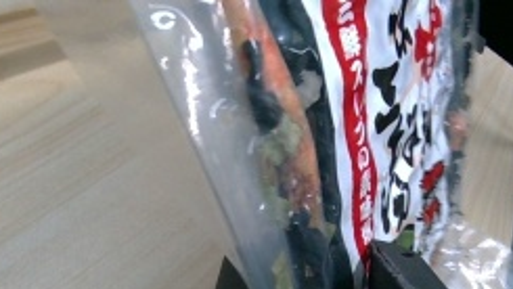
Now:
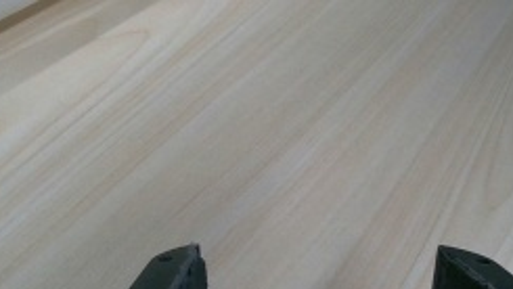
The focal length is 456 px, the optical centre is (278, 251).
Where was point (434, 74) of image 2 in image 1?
hidden
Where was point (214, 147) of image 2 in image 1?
[122, 210]
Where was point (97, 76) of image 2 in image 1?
[0, 119]
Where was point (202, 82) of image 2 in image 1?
[114, 144]
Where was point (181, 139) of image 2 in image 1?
[87, 197]
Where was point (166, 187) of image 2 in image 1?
[66, 245]
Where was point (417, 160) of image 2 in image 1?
hidden
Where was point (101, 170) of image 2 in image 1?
out of view
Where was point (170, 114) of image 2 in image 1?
[78, 170]
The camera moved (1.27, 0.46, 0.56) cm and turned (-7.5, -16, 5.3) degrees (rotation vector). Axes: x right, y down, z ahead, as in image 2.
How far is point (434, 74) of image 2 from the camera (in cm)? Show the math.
In image 1: hidden, so can't triangulate
Estimated depth: about 21.9 cm
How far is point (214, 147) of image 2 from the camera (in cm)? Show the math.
In image 1: (122, 210)
Lens distortion: small
With the camera's turn undone = (122, 210) rotated by (7.5, 16, -5.3) degrees = (248, 161)
Shift in x = 248 - 214 = 34 px
Pixels from centre = 248 - 278 = -30 px
Depth = (focal length * move right - pixels from centre * move ahead) / shift = (456 * 1.27 - (-30) * 0.56) / 34 = (579.12 - (-16.8)) / 34 = 595.92 / 34 = 17.5 cm
